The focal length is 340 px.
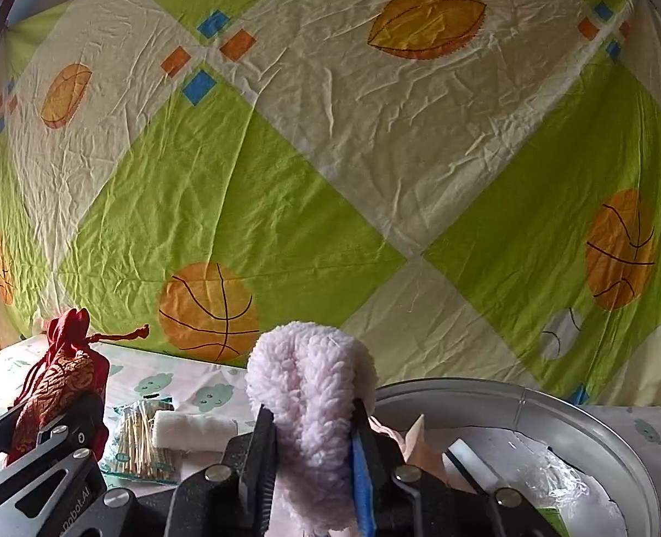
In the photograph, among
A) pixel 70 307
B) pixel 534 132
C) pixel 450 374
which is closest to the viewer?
pixel 534 132

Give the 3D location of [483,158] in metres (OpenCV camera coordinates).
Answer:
(0.165, -0.124, 0.328)

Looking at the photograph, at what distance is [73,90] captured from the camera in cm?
38.3

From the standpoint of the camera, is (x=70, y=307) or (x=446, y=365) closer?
(x=446, y=365)

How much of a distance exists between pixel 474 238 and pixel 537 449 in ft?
0.77

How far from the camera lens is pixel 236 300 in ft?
1.30

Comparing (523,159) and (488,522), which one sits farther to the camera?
(523,159)

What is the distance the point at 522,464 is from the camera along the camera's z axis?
0.772 ft

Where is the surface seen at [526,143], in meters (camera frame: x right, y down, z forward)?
(0.221, -0.149, 0.317)

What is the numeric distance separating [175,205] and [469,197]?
0.34 meters

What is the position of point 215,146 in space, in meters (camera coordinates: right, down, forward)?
(-0.131, -0.148, 0.364)

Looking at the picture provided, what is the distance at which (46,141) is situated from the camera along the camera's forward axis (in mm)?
402

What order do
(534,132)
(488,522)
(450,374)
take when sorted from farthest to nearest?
(450,374) > (534,132) > (488,522)

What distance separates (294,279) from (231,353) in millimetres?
145

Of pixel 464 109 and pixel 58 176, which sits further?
pixel 58 176

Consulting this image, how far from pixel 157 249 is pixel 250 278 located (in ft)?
0.45

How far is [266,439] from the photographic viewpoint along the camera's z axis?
0.09 meters

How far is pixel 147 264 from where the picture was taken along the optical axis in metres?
0.40

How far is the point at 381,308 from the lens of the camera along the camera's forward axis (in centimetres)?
39.0

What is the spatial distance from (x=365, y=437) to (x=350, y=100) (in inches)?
13.46

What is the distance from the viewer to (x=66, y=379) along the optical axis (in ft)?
0.40

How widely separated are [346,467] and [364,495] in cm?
2.2

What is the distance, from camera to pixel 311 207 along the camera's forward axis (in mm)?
361
